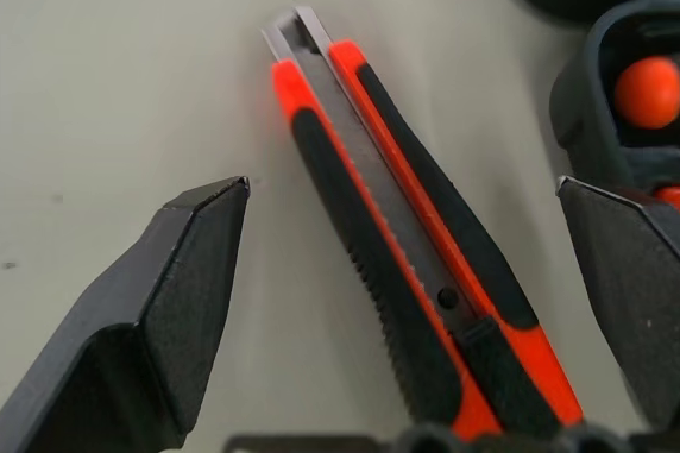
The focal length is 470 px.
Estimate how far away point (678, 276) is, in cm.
6.5
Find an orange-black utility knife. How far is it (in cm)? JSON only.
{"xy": [477, 369], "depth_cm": 9.6}
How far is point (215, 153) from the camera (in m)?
0.120
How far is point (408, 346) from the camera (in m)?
0.097
